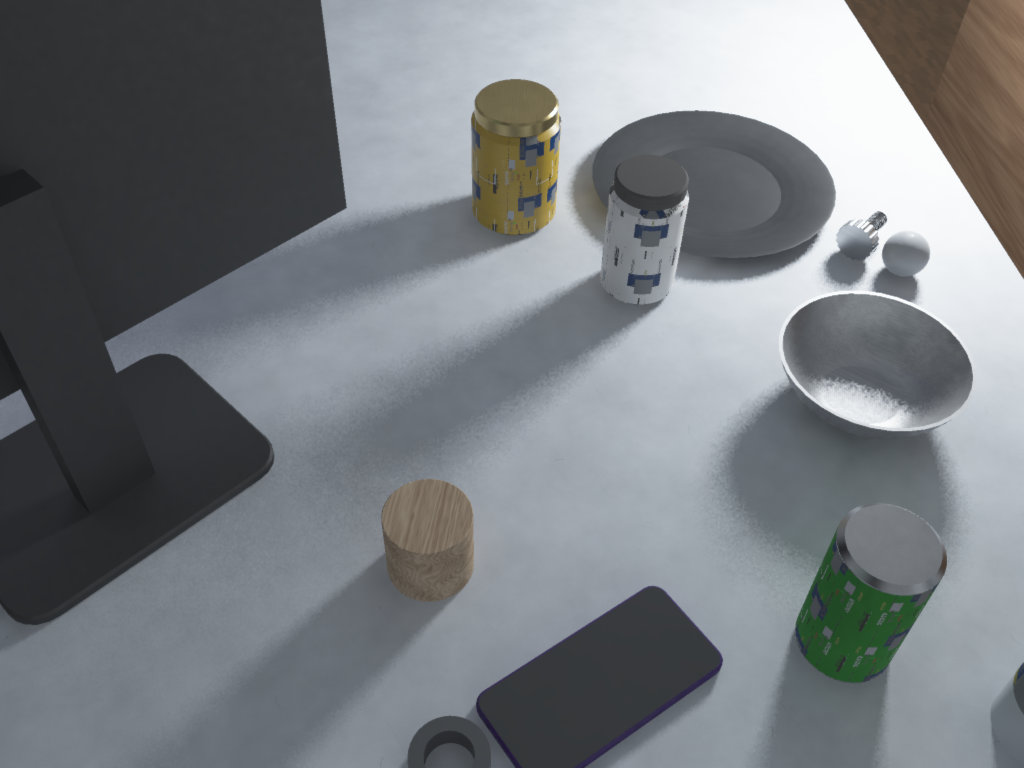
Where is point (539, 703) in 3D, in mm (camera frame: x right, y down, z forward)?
(18, 209, 671)

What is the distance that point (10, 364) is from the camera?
0.659 m

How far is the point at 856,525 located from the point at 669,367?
28.5cm

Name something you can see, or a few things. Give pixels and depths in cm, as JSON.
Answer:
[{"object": "phone", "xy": [599, 684], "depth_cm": 68.1}, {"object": "can", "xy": [869, 591], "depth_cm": 61.3}]

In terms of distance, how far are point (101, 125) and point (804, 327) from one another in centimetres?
57.0

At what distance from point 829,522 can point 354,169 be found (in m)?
0.596

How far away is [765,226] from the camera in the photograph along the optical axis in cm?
100.9

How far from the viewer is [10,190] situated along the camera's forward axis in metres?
0.586

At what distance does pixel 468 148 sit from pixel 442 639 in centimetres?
57.8

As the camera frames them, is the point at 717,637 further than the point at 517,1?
No

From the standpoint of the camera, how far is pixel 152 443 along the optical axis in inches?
31.81

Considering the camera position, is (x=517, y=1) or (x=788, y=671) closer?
(x=788, y=671)

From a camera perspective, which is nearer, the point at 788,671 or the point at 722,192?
the point at 788,671

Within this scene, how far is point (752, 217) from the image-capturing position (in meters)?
1.022

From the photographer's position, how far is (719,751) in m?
0.661

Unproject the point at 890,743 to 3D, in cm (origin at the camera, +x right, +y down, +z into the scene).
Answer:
(24.5, 23.3, 66.6)

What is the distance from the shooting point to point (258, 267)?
96.4cm

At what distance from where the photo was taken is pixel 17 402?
84.7cm
